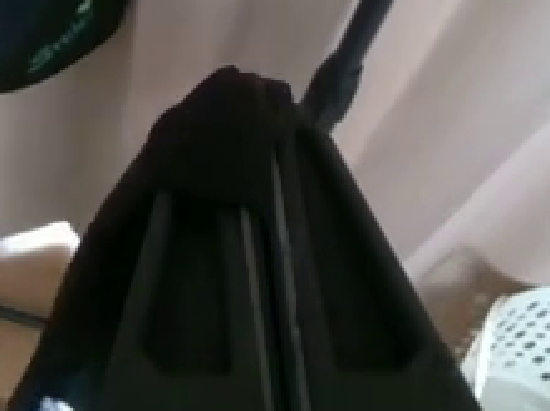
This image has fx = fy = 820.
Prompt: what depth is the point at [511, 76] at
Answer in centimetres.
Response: Maybe 84.5 centimetres.

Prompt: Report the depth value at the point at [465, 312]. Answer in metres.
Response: I'd say 1.296 metres.

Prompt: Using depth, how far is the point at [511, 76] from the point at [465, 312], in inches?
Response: roughly 21.2 inches

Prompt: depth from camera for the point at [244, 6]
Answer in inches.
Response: Maybe 34.5 inches.

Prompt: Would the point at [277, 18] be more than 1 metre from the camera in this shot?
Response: No

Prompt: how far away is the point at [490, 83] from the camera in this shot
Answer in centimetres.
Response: Estimated at 87.0 centimetres.

